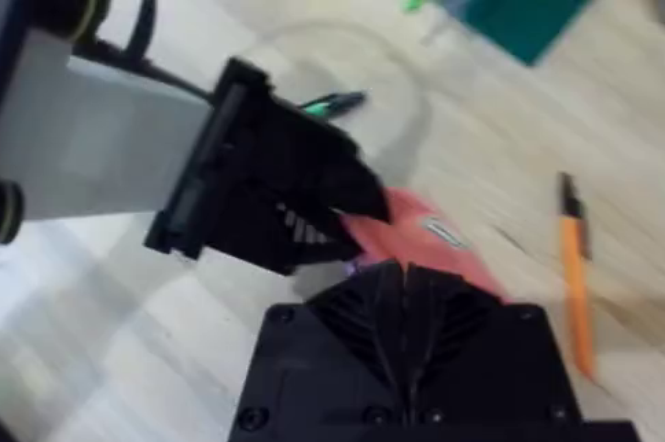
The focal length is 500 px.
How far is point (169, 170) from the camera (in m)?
0.227
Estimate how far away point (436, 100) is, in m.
0.394
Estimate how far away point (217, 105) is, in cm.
23.8
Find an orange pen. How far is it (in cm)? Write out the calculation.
Location: (576, 276)
Edges: (570, 175), (582, 373)
Size in pixels = √((582 - 570)² + (373 - 175)²) = 198 px
Real size ≈ 14.1 cm
Depth = focal length · real size / size in pixels = 500 · 14.1 / 198 = 35.6 cm
